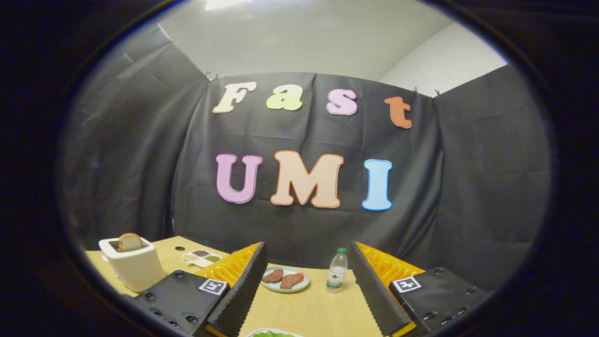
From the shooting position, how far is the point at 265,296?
39.7 cm

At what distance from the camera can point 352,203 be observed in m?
0.774

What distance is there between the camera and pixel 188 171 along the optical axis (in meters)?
0.921

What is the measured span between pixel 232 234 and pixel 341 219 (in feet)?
1.998

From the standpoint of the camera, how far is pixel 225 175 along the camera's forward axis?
2.902ft

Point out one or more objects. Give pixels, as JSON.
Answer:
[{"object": "light wooden table", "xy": [333, 316]}, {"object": "white toaster", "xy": [134, 267]}]

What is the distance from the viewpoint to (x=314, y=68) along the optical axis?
180.4 centimetres

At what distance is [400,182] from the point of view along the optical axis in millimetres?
762

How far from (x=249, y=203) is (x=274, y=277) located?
0.456 metres

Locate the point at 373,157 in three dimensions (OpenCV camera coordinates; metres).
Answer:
(0.382, -0.069, 0.806)

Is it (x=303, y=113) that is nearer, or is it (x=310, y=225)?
(x=310, y=225)

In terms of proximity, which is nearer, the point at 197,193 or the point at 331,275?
the point at 331,275

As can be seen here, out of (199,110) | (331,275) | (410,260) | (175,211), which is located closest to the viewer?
(331,275)

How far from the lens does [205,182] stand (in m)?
0.891

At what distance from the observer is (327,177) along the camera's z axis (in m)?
0.807

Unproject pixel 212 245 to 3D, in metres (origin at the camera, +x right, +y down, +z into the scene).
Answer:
(-0.541, 0.518, 0.814)

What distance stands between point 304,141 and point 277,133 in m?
0.158

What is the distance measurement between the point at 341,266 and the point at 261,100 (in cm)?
106.6
